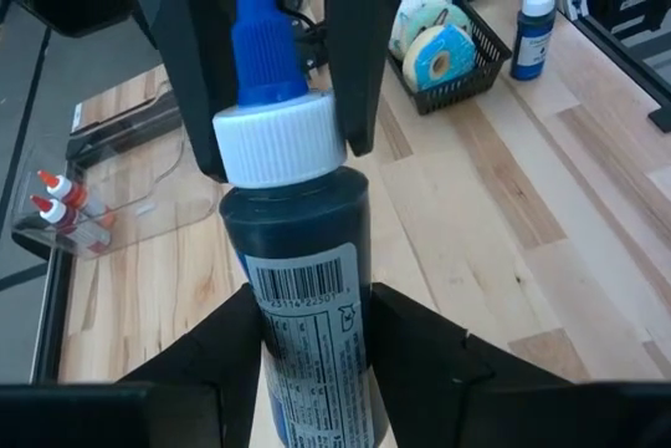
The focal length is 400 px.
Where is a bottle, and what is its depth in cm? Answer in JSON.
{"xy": [296, 203], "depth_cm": 8.1}
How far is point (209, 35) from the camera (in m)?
0.091
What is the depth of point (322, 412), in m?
0.094
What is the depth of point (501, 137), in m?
0.444
